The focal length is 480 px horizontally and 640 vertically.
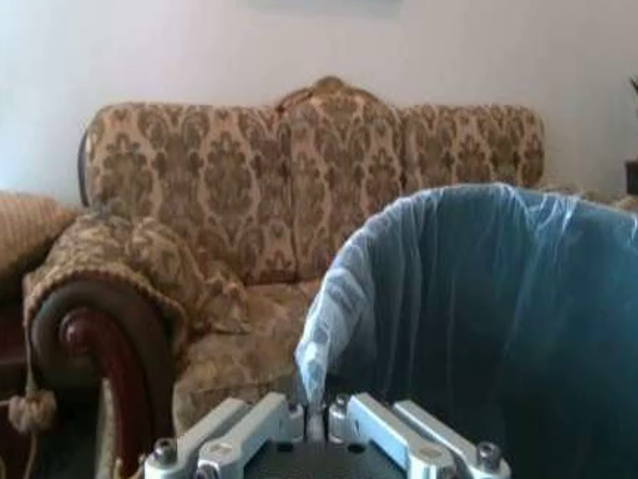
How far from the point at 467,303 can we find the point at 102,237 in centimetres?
128.8

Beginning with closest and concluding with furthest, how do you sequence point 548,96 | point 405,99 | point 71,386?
1. point 71,386
2. point 405,99
3. point 548,96

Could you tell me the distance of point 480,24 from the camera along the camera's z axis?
2.519 m

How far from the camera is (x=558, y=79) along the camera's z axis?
2.759 m

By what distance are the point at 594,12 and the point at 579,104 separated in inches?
15.24

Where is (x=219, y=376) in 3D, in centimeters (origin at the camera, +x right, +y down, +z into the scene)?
(-26.2, 26.5, 123.3)

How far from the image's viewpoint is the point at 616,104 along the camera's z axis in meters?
2.945

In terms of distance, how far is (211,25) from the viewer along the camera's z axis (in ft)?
6.590

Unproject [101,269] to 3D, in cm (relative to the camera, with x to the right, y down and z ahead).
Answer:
(-53.5, 5.5, 113.5)

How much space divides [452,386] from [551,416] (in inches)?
2.31

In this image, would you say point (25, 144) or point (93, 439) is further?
point (25, 144)

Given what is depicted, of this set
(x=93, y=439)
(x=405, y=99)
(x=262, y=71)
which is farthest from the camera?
(x=405, y=99)

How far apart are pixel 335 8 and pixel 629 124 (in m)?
1.978

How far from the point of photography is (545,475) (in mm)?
293

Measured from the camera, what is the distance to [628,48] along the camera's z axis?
292.4 centimetres

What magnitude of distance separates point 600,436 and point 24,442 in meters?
1.322

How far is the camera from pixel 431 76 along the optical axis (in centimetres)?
244.9

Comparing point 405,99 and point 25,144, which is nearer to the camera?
point 25,144

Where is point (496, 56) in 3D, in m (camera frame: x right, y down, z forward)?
(0.929, -0.724, 2.585)

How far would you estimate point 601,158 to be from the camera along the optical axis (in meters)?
2.952

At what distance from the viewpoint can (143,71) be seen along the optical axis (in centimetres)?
192.7

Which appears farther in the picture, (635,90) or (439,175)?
(635,90)

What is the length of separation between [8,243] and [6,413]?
1.393 feet
